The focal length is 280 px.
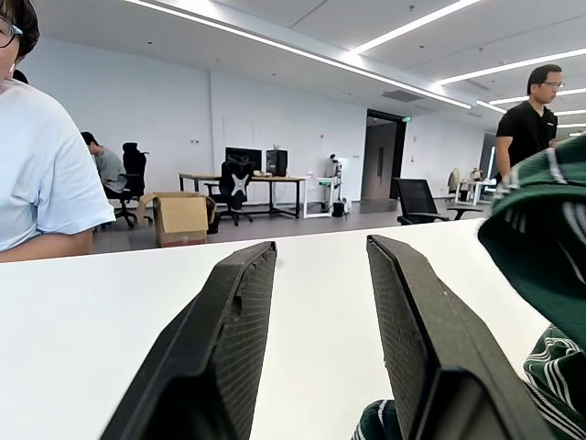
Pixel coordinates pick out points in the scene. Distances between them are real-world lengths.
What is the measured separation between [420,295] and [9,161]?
873 mm

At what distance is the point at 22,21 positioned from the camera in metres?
0.634

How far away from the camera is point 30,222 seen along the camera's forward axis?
65.9cm

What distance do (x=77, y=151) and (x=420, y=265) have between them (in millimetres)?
897

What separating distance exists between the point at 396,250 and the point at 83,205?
0.871 meters

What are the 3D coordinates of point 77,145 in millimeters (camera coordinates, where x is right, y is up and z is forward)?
(-577, 228, 699)

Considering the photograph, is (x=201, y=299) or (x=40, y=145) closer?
(x=201, y=299)

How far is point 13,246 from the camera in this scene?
2.070ft

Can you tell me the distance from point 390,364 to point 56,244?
879 millimetres

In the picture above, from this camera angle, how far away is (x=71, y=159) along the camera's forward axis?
0.686 meters

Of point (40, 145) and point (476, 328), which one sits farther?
point (40, 145)

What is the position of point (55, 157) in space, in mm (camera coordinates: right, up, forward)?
(-597, 186, 659)

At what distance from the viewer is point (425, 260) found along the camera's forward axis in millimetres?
73

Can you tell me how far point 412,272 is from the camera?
0.224 feet

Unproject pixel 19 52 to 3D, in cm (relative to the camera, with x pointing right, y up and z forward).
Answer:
(-71.4, 45.5, 66.8)

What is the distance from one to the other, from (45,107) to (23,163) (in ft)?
0.500

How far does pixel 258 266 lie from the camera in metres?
0.080

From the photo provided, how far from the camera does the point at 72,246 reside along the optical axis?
0.708 m

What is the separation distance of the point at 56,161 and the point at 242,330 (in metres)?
0.855

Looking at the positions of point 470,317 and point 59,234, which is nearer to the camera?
point 470,317

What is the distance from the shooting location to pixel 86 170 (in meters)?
0.715
